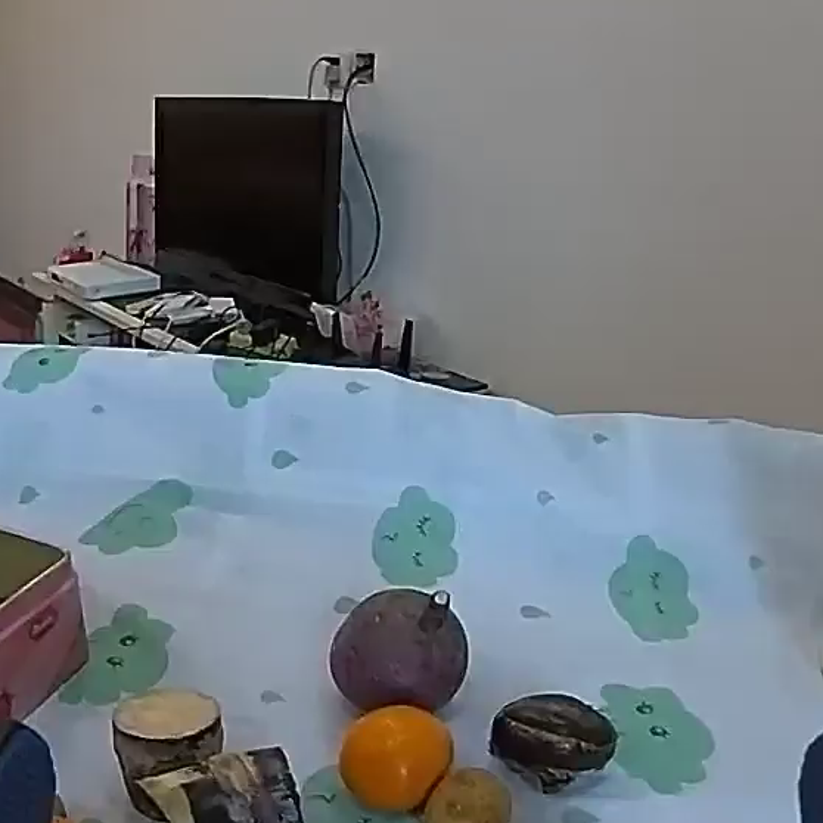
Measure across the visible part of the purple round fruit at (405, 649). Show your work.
Real span ~ 5.0 cm
Opposite edges: (331, 648), (468, 651)
Span in the image = sqrt((468 - 331)**2 + (651 - 648)**2) = 137 px
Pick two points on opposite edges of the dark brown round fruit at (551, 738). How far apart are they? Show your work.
Real span ~ 4.0 cm
Opposite edges: (503, 706), (598, 769)
Span in the image = sqrt((598 - 503)**2 + (769 - 706)**2) = 114 px
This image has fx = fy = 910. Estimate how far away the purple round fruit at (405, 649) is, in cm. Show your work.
Distance = focal length * real span / span in the image = 910 * 5.0 / 137 = 33.2 cm
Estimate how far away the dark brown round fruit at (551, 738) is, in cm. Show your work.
Distance = focal length * real span / span in the image = 910 * 4.0 / 114 = 31.9 cm
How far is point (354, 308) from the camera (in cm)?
185.9
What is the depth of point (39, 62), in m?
3.113
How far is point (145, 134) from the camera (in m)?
2.575
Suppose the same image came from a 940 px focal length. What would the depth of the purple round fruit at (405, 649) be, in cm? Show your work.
Distance = focal length * real span / span in the image = 940 * 5.0 / 137 = 34.3 cm
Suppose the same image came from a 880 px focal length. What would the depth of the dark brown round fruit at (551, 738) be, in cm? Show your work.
Distance = focal length * real span / span in the image = 880 * 4.0 / 114 = 30.9 cm
